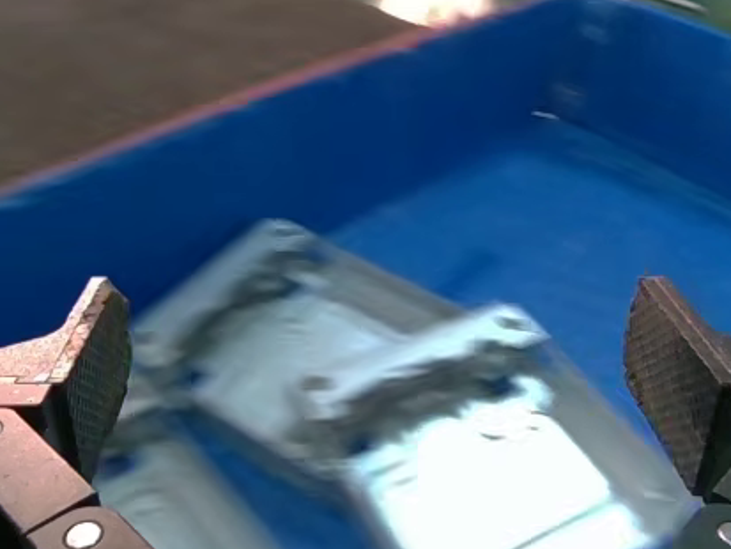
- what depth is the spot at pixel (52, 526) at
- Approximately 8.1 centimeters.
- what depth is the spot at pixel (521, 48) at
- Approximately 46.6 centimeters.
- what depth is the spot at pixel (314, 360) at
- Approximately 34.1 centimeters.
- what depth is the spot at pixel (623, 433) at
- Approximately 30.8 centimeters.
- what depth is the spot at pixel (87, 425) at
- Approximately 12.2 centimeters.
